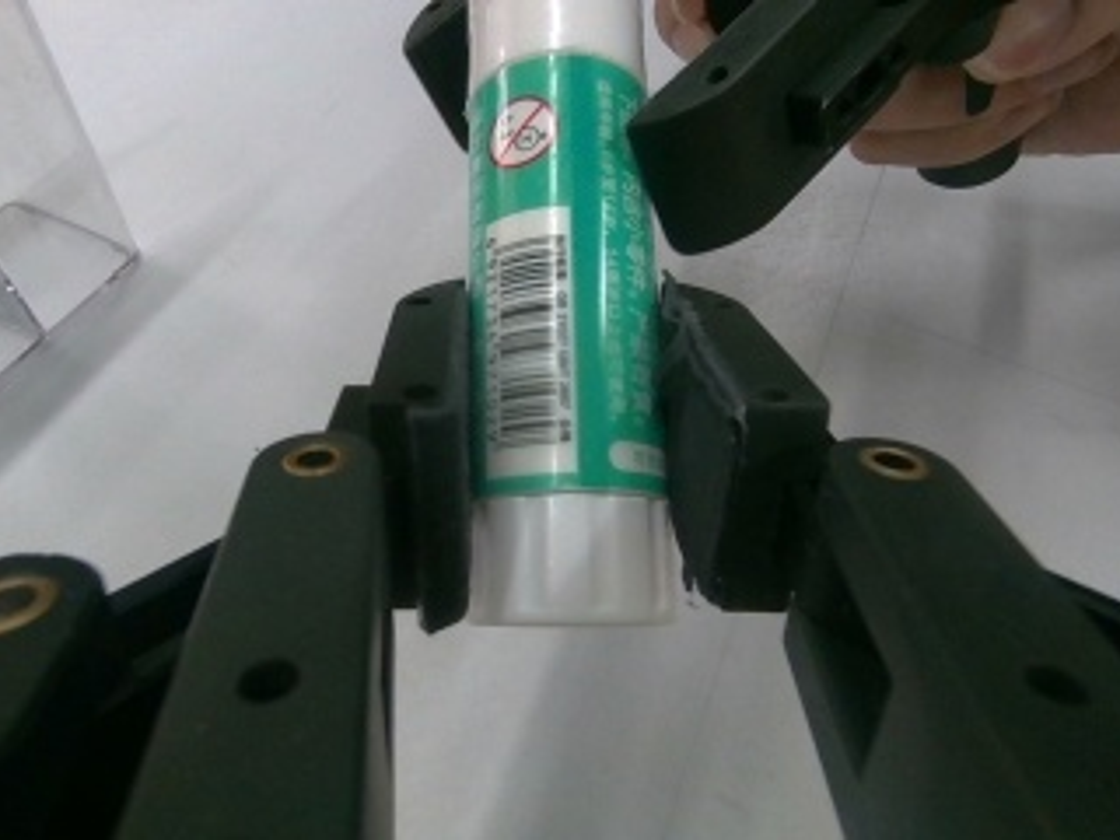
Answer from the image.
Query: If you slide a card upward over the picture from the bottom, which of the barcode label at <530, 400> or the glue stick at <575, 551> disappears later?
Result: The barcode label.
Query: Turn the image upside down: which of the barcode label at <530, 400> or the glue stick at <575, 551> would now appear higher?
Result: The glue stick.
